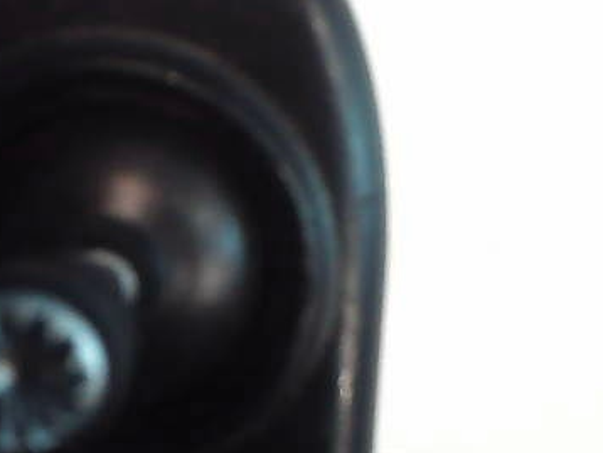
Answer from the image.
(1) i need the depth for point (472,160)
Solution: The scene depth at point (472,160) is 3.7 in.
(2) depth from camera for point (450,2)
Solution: The range from the camera to point (450,2) is 3.5 in.
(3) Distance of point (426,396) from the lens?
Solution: The camera sees point (426,396) at a depth of 4.0 in.
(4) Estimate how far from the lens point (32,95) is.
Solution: The range from the camera to point (32,95) is 2.4 in.
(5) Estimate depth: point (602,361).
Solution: The camera is separated from point (602,361) by 3.9 in.
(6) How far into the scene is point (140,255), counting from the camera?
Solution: The depth of point (140,255) is 2.3 in.
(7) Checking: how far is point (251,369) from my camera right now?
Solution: The distance from the camera to point (251,369) is 2.3 in.
